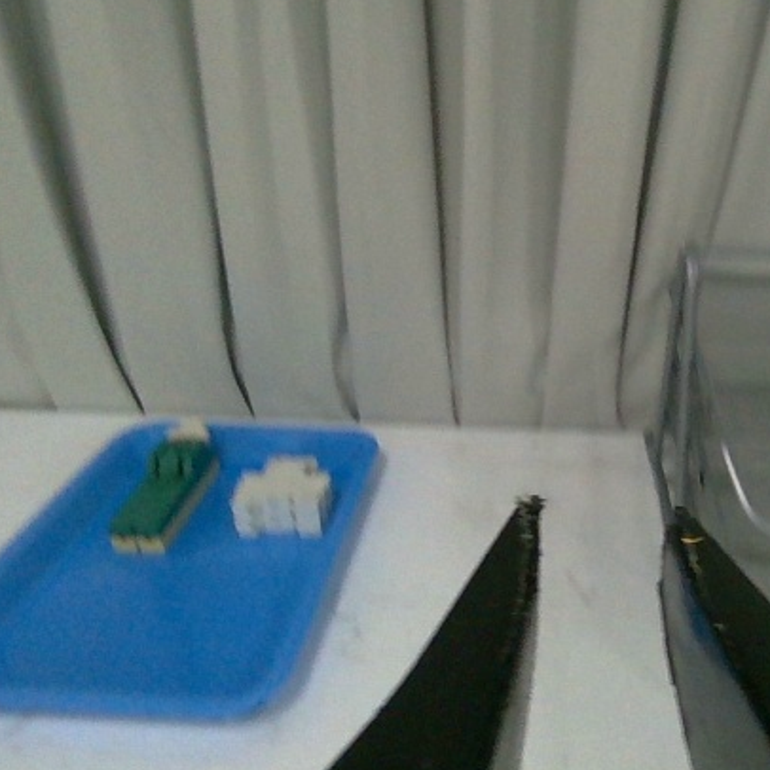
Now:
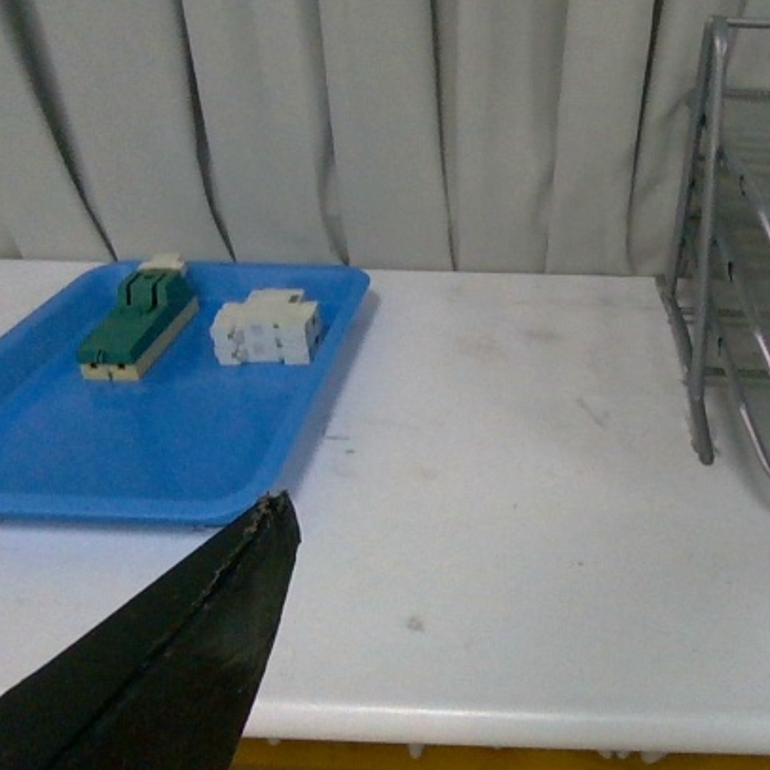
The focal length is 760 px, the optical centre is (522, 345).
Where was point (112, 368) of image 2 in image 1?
[140, 540]
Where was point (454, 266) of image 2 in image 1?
[456, 422]
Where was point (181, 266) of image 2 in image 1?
[205, 433]
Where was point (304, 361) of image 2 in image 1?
[317, 534]
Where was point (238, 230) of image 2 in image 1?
[256, 389]
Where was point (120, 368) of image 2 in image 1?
[147, 540]
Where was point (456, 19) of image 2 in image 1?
[458, 217]
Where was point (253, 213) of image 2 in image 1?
[270, 375]
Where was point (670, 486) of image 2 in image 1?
[649, 673]
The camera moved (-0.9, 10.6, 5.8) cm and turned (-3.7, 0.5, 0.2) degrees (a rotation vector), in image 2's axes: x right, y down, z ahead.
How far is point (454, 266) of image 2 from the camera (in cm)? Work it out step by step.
Match in image 1: (456, 422)
Lens distortion: small
With the camera's turn undone = (456, 422) rotated by (3.7, -0.5, -0.2) degrees = (450, 373)
Parallax in y = 373 - 266 = 107 px
Pixels from centre = 373 - 345 = 28 px
Depth = (focal length × move down - pixels from centre × move ahead) / parallax = (760 × 10.6 - 28 × 5.8) / 107 = (8056 - 162.4) / 107 = 7893.6 / 107 = 73.8 cm
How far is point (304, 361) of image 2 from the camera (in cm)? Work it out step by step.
Match in image 1: (317, 534)
Lens distortion: small
With the camera's turn undone = (317, 534) rotated by (3.7, -0.5, -0.2) degrees = (313, 484)
Parallax in y = 484 - 361 = 123 px
Pixels from centre = 484 - 345 = 139 px
Depth = (focal length × move down - pixels from centre × move ahead) / parallax = (760 × 10.6 - 139 × 5.8) / 123 = (8056 - 806.2) / 123 = 7249.8 / 123 = 58.9 cm
